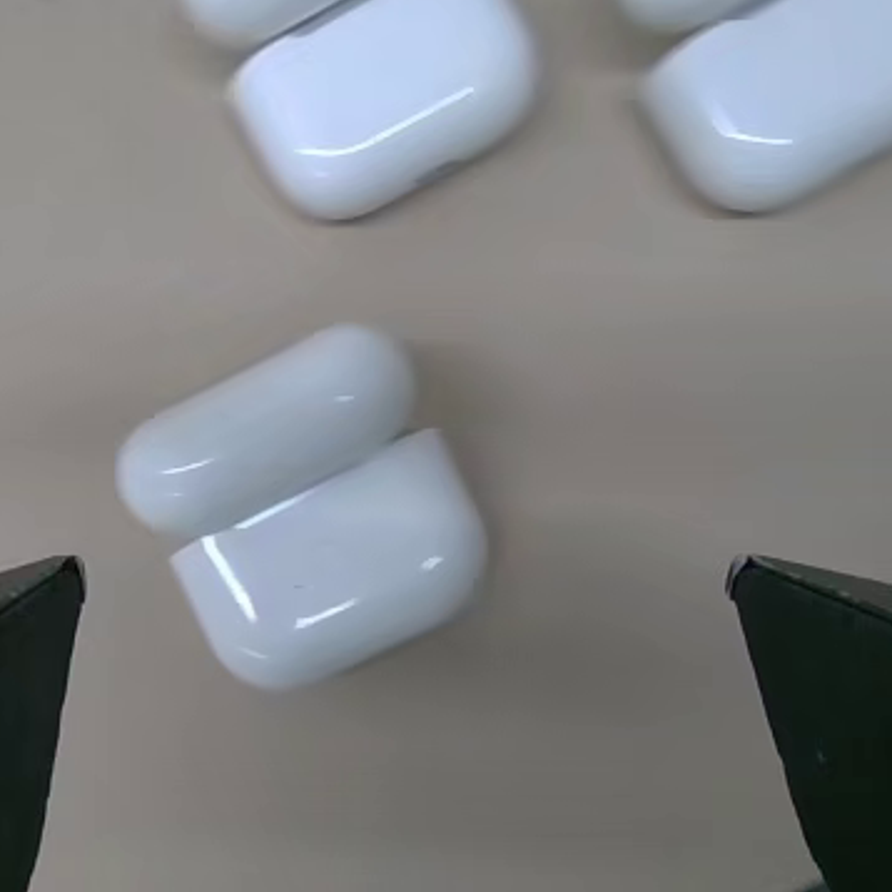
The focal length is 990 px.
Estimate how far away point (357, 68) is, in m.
0.145
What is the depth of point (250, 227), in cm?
16.5
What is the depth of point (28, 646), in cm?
8.4
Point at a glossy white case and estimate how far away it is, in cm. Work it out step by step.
Location: (394, 88)
Edges: (262, 162), (522, 16)
Size in the image = sqrt((522 - 262)^2 + (162 - 16)^2) = 298 px
True size: about 4.6 cm
Distance = focal length * true size / size in the image = 990 * 4.6 / 298 = 15.3 cm
